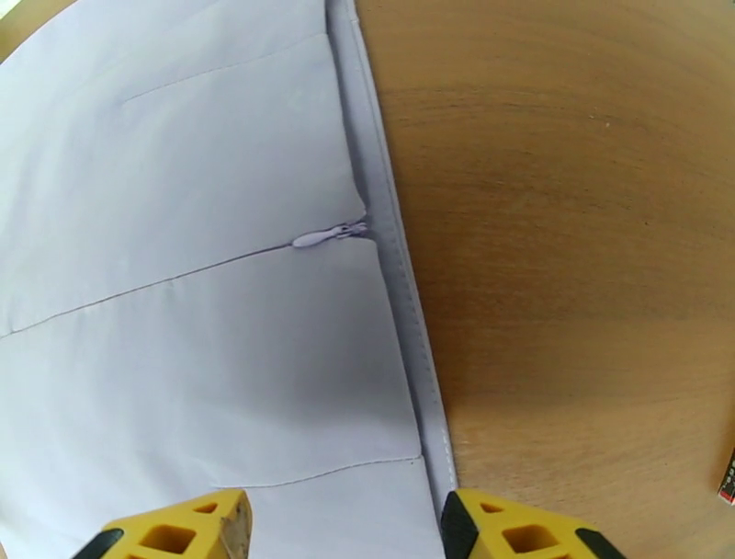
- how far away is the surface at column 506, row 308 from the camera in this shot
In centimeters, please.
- about 12.9 cm
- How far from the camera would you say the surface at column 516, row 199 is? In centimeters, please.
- about 12.7 cm
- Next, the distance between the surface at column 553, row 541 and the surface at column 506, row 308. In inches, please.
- about 3.3 in
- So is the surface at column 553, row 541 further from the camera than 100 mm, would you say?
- no
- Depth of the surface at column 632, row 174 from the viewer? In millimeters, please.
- about 121 mm
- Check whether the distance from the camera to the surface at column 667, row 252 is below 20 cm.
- yes
